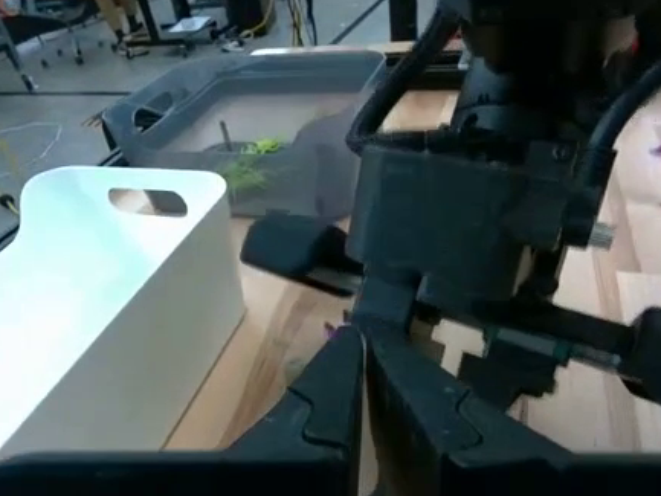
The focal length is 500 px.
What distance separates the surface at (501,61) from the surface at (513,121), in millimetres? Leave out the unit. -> 22
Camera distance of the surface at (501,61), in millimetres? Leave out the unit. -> 159
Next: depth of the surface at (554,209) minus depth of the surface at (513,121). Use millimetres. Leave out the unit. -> -57
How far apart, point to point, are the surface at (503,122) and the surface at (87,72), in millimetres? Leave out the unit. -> 4562
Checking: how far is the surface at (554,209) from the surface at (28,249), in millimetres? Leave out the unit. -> 286
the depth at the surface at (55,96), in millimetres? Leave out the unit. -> 3639
